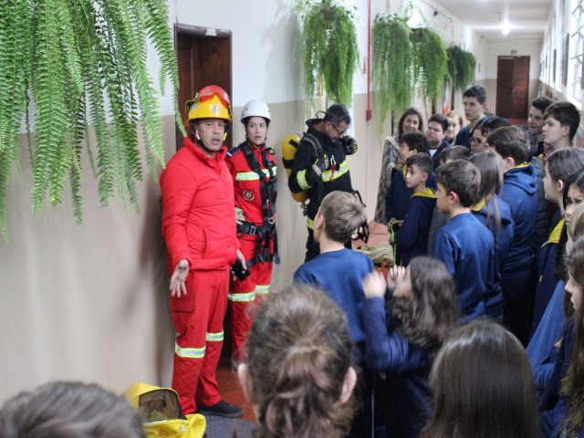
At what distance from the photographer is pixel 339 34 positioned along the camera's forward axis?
481 cm

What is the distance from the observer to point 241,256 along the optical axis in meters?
3.47

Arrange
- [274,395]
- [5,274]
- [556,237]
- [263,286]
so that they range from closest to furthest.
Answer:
[274,395], [5,274], [556,237], [263,286]

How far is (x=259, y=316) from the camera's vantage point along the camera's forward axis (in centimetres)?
137

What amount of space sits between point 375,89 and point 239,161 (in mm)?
3585

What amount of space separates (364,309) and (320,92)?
3.17m

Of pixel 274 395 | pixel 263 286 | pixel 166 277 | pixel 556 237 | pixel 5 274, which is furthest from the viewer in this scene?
pixel 263 286

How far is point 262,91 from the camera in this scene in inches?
173

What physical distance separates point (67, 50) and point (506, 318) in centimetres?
262

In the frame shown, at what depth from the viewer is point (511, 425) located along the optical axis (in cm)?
143

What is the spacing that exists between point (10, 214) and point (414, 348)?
4.68 ft

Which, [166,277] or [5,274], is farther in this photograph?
[166,277]

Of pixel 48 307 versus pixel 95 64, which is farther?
pixel 48 307

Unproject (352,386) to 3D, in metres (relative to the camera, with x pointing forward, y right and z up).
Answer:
(1.27, 0.12, -0.33)

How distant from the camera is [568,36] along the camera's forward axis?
794cm

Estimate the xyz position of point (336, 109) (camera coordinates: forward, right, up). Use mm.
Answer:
(4438, 301, 748)

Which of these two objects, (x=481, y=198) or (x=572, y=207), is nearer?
(x=572, y=207)

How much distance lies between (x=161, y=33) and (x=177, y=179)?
1193 millimetres

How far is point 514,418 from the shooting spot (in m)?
1.43

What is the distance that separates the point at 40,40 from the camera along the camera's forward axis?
5.19 ft

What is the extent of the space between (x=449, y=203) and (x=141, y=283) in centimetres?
148

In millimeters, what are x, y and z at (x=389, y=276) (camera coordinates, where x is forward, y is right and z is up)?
(2371, 353, -207)

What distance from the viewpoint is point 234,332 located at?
12.4 ft
